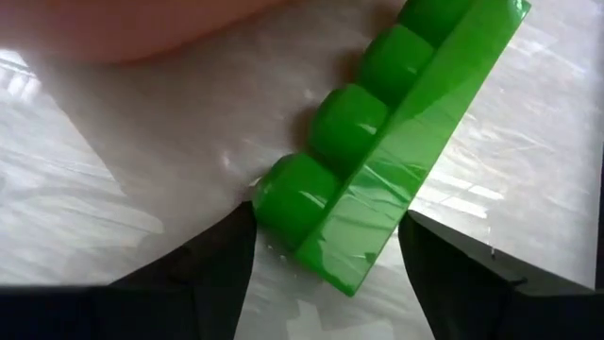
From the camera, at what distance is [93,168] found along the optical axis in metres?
0.097

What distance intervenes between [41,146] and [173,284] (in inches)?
2.95

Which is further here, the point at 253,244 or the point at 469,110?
the point at 469,110

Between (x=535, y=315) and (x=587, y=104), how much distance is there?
6.07 inches

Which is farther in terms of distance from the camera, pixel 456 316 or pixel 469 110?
pixel 469 110

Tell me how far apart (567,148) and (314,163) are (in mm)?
135

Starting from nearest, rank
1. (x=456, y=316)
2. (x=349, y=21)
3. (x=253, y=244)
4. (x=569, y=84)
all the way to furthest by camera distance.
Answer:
(x=456, y=316)
(x=253, y=244)
(x=349, y=21)
(x=569, y=84)

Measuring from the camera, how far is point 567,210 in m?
0.143

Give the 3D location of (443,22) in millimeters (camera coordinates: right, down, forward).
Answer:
(48, -50, 103)

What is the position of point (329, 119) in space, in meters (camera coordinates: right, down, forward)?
(0.009, -0.016, 0.097)

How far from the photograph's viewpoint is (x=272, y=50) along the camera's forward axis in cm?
11.6

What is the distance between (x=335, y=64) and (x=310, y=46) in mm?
12

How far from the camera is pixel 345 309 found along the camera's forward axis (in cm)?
11.2

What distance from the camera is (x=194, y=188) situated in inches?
4.09

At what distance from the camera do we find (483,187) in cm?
13.3

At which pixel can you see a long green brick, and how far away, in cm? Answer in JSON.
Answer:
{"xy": [386, 142], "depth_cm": 9.5}

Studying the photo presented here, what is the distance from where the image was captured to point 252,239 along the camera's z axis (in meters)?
0.097

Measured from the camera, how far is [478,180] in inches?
5.22
